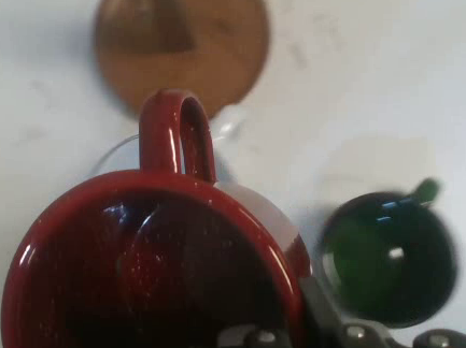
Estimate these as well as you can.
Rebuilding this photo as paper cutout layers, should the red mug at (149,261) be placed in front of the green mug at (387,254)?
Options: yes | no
yes
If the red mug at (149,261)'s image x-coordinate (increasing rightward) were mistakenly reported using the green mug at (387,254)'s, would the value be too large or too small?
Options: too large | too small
too large
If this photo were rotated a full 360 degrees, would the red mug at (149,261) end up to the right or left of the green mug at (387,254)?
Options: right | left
left
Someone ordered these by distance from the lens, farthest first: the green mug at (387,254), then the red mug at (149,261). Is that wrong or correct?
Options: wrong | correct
correct
